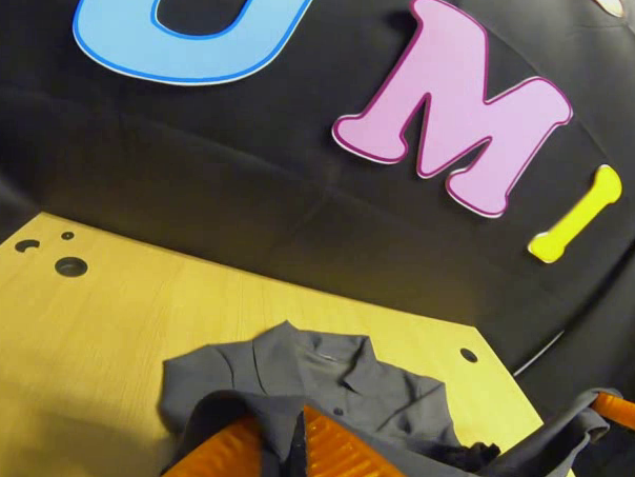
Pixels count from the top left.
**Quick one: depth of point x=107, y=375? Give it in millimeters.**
Roughly 295 mm.

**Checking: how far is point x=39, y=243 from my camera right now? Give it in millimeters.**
423 mm or so.

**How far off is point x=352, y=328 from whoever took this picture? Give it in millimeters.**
Depth: 613 mm.

